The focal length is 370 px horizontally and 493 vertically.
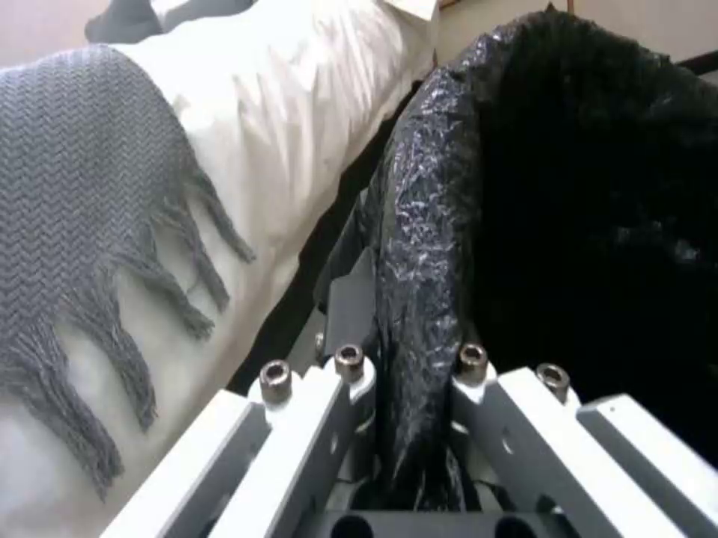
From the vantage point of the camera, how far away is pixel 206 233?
0.36 meters

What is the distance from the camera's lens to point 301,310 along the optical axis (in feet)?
1.85

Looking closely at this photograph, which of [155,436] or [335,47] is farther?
[335,47]

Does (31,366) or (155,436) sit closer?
(31,366)

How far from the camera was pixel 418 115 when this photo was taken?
120mm

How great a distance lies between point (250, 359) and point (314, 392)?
38.8 centimetres

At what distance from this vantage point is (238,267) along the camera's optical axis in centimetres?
38.9

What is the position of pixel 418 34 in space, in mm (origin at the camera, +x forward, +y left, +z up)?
(1017, -162, 499)

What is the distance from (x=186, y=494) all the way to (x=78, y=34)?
2.12 metres

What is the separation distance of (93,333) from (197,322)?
8.1 centimetres

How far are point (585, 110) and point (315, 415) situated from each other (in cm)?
15.4

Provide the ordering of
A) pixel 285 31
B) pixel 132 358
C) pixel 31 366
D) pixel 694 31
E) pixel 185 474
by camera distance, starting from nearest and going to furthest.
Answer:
1. pixel 185 474
2. pixel 31 366
3. pixel 132 358
4. pixel 285 31
5. pixel 694 31

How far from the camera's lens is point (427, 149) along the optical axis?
114 mm

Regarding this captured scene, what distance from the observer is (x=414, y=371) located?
97mm

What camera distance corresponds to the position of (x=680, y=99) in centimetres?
15.8

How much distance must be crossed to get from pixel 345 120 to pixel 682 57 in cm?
125.4

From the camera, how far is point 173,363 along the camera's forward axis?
1.019 feet

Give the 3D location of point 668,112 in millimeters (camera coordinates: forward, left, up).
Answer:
(159, -135, 53)

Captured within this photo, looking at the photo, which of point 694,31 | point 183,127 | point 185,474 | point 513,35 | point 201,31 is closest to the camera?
point 185,474

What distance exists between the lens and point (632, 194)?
0.18 metres

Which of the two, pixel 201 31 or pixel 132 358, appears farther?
pixel 201 31

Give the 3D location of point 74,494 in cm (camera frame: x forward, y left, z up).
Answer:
(23.7, 18.7, -10.9)

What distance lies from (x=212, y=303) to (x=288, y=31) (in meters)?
0.37
